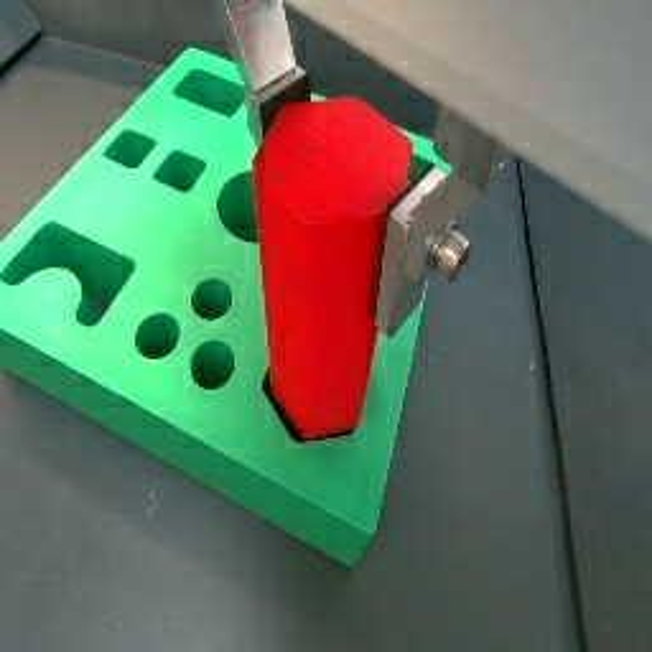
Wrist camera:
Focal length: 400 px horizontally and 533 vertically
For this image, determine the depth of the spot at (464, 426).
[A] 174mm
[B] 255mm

B

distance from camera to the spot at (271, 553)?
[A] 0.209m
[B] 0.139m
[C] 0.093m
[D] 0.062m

A

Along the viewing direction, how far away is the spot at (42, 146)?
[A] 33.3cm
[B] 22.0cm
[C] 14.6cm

A

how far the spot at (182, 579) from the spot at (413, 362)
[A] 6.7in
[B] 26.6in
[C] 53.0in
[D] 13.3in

A

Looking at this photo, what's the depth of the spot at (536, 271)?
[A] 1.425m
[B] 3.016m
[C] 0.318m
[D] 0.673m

C

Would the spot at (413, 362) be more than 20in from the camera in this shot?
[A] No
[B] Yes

A

